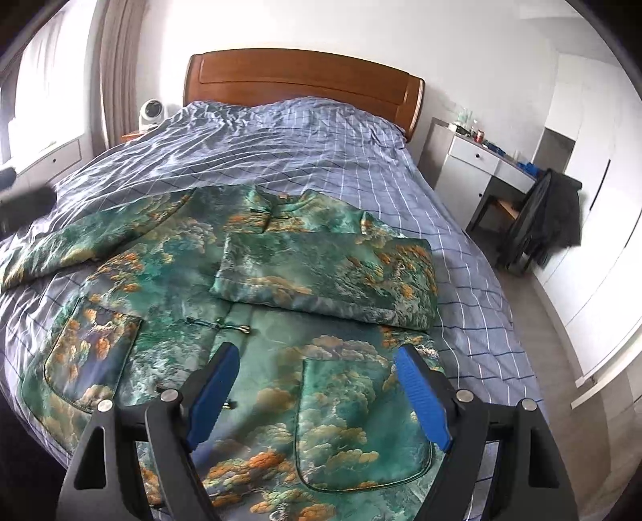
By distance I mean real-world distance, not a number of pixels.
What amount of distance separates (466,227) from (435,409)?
1927 mm

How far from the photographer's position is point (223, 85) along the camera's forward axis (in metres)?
1.309

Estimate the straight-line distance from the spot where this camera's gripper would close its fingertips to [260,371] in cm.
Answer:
11.9

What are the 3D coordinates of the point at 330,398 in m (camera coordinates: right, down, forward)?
(0.014, 0.114, 0.213)

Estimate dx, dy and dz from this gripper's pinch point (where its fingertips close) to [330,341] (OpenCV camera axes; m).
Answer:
(0.015, 0.034, 0.140)

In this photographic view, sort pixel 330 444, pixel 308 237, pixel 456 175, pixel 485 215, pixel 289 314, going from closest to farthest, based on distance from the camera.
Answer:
pixel 330 444, pixel 289 314, pixel 308 237, pixel 456 175, pixel 485 215

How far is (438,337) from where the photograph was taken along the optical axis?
32.5 centimetres

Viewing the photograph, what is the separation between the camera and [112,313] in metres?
0.235

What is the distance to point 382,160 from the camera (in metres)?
1.015

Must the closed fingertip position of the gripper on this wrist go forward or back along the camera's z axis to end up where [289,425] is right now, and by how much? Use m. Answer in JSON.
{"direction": "forward", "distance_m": 0.065}

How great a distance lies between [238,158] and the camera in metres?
0.735

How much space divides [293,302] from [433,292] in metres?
0.213

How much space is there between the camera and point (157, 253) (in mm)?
335

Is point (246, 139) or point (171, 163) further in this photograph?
point (246, 139)

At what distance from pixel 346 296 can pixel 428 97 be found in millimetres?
1895

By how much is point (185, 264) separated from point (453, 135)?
164.5cm

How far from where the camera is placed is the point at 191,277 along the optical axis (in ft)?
1.017

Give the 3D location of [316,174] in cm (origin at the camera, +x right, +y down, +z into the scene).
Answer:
(0.3, -32.1, 72.2)

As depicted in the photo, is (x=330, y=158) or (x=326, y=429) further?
(x=330, y=158)

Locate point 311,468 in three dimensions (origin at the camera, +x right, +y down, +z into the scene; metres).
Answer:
(-0.003, 0.163, 0.165)

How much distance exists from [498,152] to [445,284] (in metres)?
1.861

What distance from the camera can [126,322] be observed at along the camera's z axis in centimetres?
23.1

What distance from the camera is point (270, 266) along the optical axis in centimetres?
33.7

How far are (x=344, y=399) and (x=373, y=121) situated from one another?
1.519 metres

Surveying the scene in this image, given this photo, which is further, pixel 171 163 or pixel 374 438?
pixel 171 163

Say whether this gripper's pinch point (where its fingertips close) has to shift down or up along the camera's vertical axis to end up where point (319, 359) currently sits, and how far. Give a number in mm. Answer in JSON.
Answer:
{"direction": "down", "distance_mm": 48}

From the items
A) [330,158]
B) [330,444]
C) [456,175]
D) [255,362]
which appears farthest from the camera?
[456,175]
